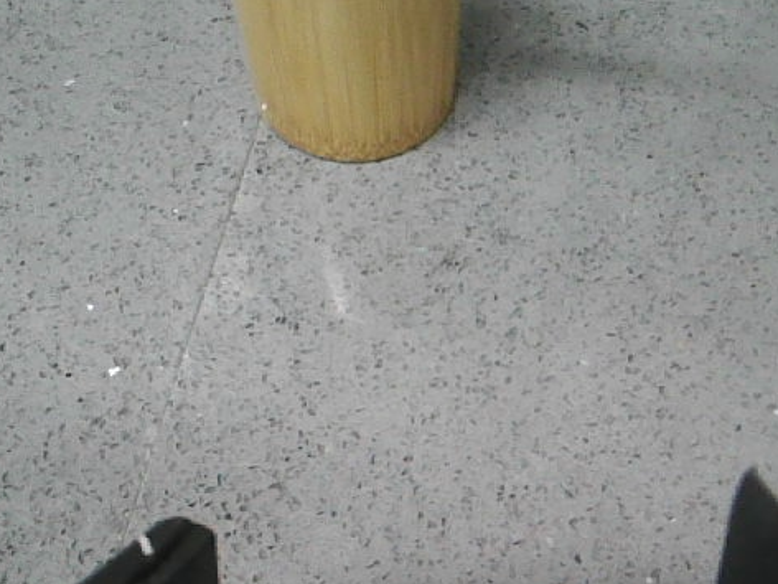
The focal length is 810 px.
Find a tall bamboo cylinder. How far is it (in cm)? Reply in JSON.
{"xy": [350, 48], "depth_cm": 26.4}
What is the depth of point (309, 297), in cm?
28.6
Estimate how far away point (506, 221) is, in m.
0.303
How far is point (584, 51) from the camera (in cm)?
34.5
